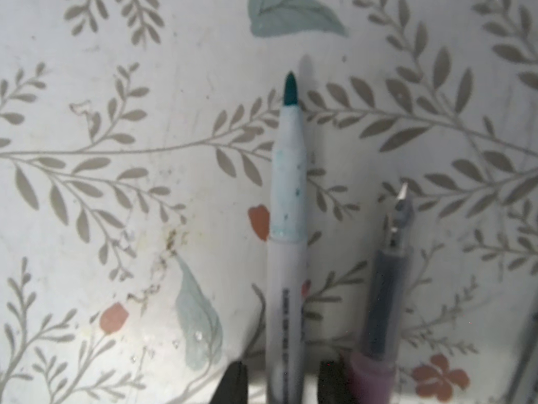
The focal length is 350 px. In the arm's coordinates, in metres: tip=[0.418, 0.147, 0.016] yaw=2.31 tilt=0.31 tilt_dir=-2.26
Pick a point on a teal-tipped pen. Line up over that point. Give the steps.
Teal-tipped pen: pixel (286, 182)
Where the gripper would land: (281, 382)
Error right in the image ≈ 0.002 m
Error up in the image ≈ 0.052 m
Image right, in the arm's axes = (cos(yaw), sin(yaw)) = (cos(2.31), sin(2.31)) = (-0.674, 0.739)
Image up, in the arm's axes = (-sin(yaw), cos(yaw)) = (-0.739, -0.674)
Move = error right × image right + error up × image up = 0.002 × (-0.674, 0.739) + 0.052 × (-0.739, -0.674) = (-0.040, -0.034) m
Target = tip + move = (0.418, 0.147) + (-0.040, -0.034) = (0.378, 0.113) m
Length of the move = √((-0.040)² + (-0.034)²) = 0.052 m
Lined up before moving (within 0.02 m)? 0.052 ≥ 0.02, so no
